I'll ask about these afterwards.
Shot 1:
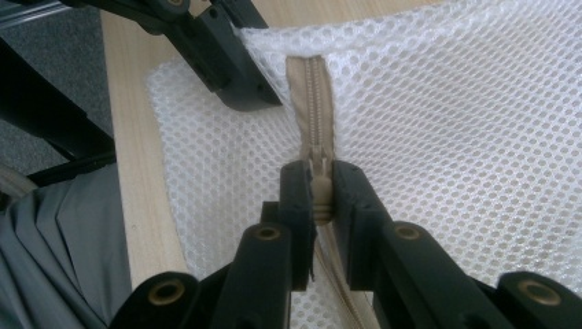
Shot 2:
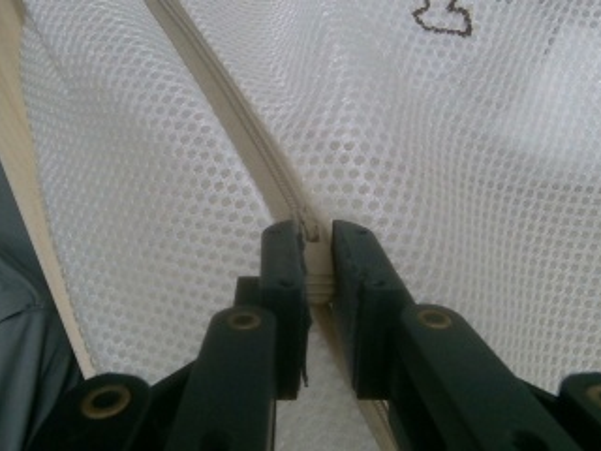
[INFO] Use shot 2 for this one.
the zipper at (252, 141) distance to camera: 12.7 centimeters
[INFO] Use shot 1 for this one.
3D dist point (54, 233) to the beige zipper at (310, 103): 20.8 centimeters
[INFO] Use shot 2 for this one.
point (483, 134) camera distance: 16.6 centimeters
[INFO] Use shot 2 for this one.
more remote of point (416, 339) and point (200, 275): Point (200, 275)
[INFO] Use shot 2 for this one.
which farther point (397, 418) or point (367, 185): Point (367, 185)
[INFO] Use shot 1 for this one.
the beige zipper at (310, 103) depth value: 11.2 centimeters
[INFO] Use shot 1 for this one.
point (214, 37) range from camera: 10.8 centimeters
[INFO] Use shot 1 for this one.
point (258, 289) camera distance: 5.2 centimeters
